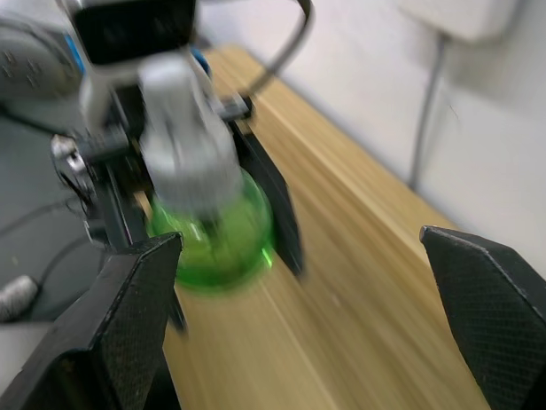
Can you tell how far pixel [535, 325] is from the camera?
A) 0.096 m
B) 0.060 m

B) 0.060 m

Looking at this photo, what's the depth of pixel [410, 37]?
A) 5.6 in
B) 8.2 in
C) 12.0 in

C) 12.0 in

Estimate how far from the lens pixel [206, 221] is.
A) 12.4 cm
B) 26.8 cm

A) 12.4 cm

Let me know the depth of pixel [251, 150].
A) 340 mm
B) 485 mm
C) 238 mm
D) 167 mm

D) 167 mm

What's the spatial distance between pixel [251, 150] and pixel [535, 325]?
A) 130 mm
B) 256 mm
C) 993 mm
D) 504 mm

A) 130 mm

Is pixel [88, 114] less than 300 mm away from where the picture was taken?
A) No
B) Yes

B) Yes

